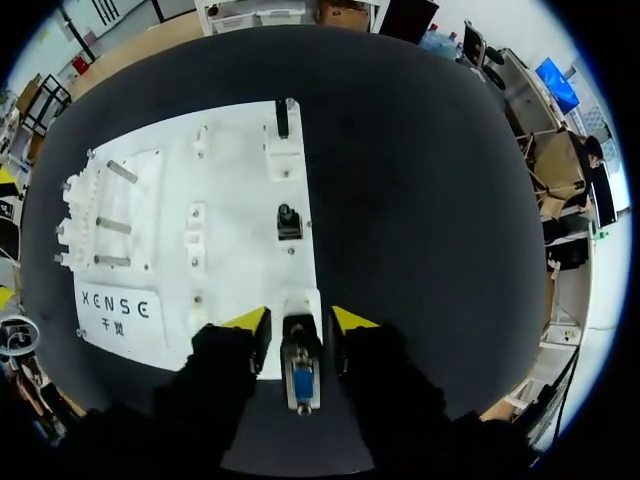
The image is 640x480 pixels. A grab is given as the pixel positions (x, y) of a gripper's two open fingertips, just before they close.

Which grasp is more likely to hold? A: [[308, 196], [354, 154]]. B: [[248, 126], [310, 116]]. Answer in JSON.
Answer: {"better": "B", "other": "misses"}

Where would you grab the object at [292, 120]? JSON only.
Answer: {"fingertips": [[261, 155], [306, 111]]}

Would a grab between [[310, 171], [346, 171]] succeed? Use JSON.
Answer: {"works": false, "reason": "misses"}

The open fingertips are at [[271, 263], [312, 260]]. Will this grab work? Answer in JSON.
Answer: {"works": false, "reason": "misses"}

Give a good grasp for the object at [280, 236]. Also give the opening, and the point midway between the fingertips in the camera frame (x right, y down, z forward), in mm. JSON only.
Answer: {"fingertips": [[262, 229], [314, 223]], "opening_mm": 39, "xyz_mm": [-15, -6, 161]}

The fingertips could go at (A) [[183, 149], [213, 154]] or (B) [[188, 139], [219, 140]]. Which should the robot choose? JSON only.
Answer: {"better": "B", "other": "slips"}

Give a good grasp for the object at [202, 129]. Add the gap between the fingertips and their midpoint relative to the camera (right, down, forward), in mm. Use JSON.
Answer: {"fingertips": [[189, 137], [220, 142]], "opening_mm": 37, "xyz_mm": [-99, -90, 170]}

